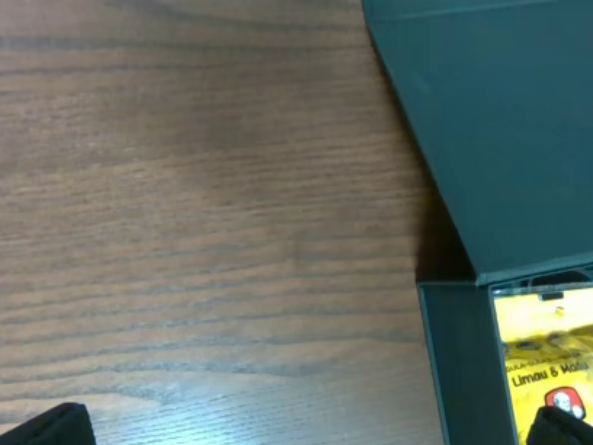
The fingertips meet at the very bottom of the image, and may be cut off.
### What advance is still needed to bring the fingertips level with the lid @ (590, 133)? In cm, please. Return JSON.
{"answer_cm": 18.7}

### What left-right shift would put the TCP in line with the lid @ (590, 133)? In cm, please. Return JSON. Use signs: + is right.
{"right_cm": 15.4}

